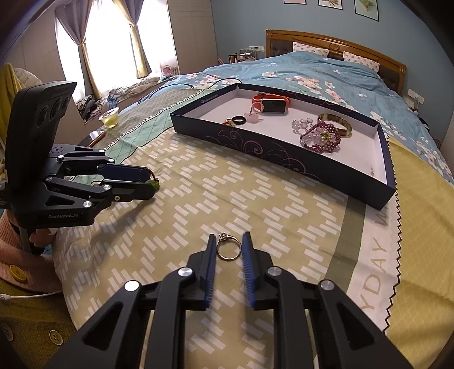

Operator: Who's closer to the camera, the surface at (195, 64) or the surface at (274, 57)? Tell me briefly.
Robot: The surface at (274, 57), it seems.
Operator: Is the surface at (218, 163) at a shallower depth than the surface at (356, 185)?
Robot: no
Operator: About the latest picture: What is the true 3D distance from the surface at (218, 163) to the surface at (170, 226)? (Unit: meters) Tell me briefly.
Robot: Close to 0.088m.
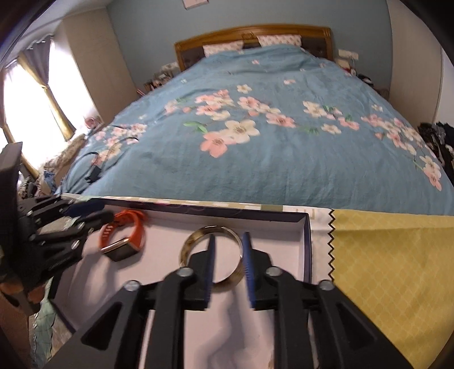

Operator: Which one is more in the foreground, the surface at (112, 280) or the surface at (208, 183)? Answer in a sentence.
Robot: That would be the surface at (112, 280).
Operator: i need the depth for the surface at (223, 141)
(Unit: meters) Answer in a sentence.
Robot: The depth is 0.380m.
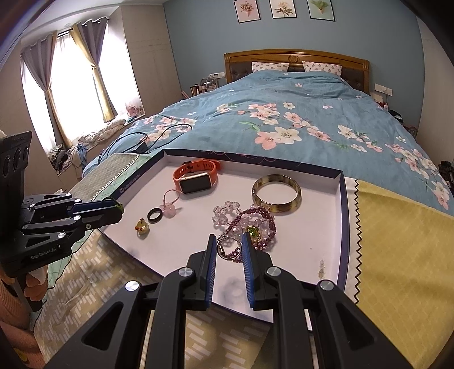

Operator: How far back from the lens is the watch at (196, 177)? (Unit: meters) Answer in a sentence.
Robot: The depth is 0.228m.
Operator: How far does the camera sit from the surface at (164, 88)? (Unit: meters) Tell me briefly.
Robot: Somewhere near 2.206m.
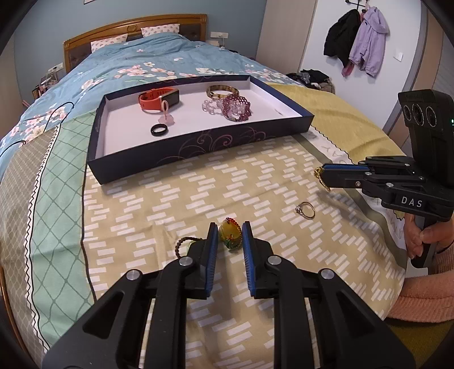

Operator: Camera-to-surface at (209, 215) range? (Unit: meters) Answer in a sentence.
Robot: That's 0.142m.
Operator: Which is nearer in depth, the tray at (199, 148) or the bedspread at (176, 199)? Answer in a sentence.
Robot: That's the bedspread.
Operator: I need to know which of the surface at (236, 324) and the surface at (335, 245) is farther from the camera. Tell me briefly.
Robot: The surface at (335, 245), I'd say.
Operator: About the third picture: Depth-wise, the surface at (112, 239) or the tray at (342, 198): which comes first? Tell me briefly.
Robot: Going with the tray at (342, 198).
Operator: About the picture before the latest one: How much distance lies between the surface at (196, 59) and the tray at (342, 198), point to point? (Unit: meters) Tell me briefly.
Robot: Straight line: 2.845m.
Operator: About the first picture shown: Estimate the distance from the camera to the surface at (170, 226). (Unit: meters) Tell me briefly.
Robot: Depth: 0.146m.
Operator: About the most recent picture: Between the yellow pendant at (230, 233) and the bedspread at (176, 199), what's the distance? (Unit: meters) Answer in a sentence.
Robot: That's roughly 0.057m.
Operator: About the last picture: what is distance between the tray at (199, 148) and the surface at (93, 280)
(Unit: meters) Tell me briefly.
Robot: Around 0.161m, point to point.
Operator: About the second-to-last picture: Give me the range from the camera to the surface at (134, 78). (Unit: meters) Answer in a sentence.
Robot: It's 1.708m away.
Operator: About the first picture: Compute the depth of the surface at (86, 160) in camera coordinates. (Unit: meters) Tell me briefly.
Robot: Estimated at 0.137m.
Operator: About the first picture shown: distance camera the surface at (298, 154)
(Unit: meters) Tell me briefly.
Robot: About 0.157m.
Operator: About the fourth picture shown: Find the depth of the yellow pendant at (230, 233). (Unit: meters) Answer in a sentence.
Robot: The yellow pendant at (230, 233) sits about 0.124m away.
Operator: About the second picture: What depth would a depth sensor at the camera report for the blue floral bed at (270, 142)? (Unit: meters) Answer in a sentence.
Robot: It's roughly 0.367m from the lens.
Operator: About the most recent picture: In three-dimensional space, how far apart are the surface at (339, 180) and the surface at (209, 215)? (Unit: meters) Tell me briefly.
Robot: Approximately 0.125m.
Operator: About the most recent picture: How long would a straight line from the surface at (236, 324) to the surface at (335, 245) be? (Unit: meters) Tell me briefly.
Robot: Best guess: 0.112m.
